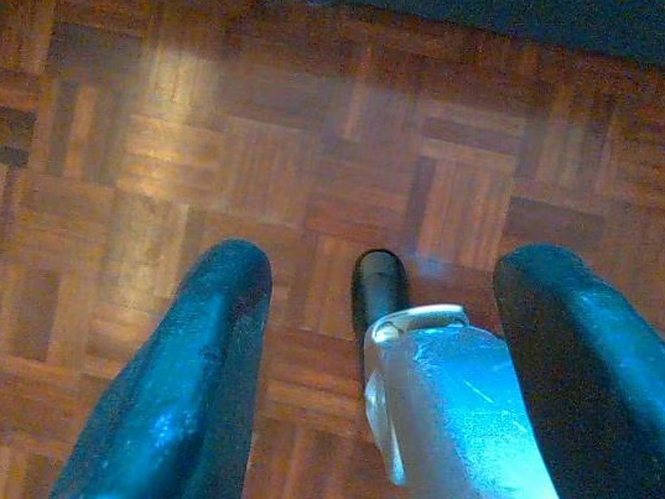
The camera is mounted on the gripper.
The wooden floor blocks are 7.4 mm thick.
What is the Euclidean distance between the parquet floor at (135, 143) and point (99, 225)? Roughly is fine. Spell it out.
Answer: one hundred twenty-one millimetres
Need depth of the parquet floor at (135, 143) from the camera. Roughly is fine. Spell it out.
Answer: six hundred fifty-seven millimetres
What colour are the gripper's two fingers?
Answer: The gripper's fingers are black, with a bluish sheen.
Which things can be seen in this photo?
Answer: In view are two gripper fingers, a silvery object with a dark rounded tip, a wooden floor and a dark area along the top edge.
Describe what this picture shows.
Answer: A gripper's two dark fingers point out over a wooden parquet floor, with a shiny silvery object with a dark rounded end between them.
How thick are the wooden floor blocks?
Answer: 7.4 mm
